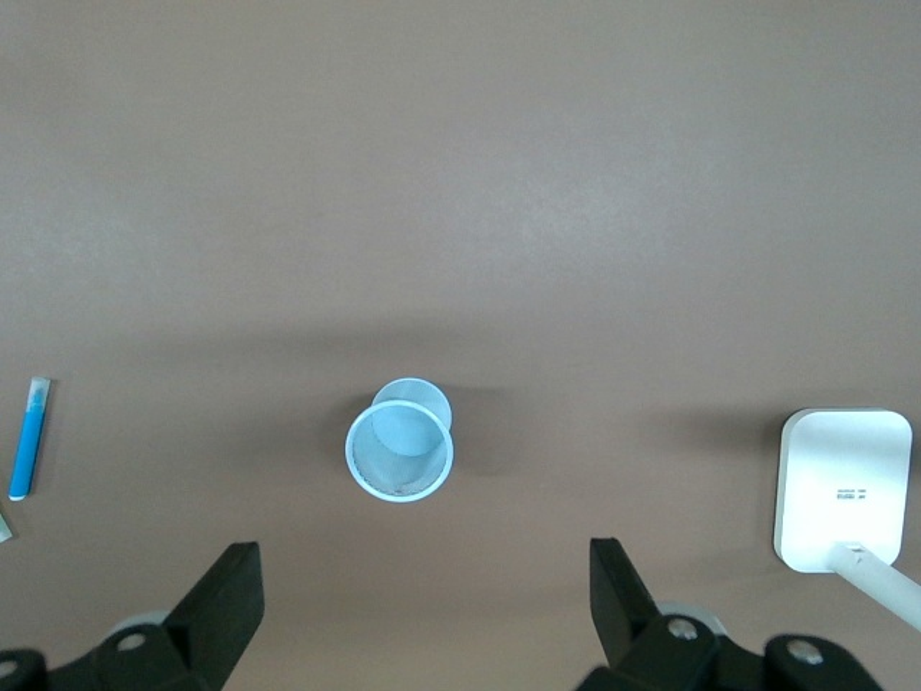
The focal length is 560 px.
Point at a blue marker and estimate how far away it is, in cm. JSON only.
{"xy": [30, 439], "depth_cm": 56.2}
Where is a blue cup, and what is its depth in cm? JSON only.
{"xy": [397, 445], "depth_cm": 56.0}
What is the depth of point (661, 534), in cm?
57.5
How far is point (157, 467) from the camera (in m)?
0.57
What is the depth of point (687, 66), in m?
0.51
